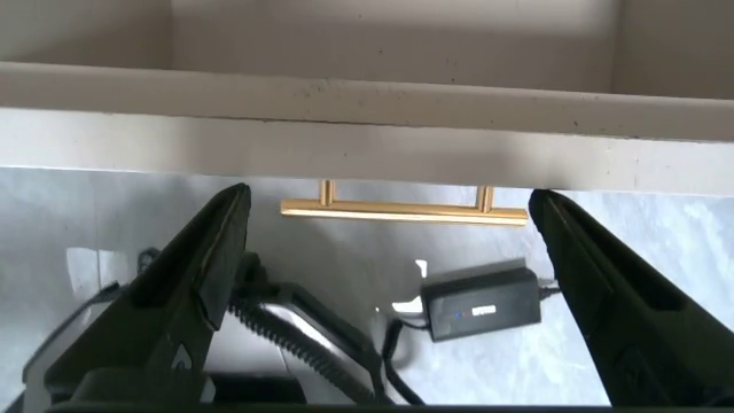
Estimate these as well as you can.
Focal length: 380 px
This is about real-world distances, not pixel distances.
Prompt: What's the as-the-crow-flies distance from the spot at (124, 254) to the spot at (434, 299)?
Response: Approximately 57.4 cm

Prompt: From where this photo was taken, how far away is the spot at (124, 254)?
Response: Approximately 68.5 cm

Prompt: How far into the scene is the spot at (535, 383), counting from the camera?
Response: Approximately 76.0 cm

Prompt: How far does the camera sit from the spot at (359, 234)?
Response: Approximately 67.8 cm

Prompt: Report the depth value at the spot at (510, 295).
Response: Approximately 68.0 cm

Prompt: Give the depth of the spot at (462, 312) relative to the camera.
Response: Approximately 68.5 cm

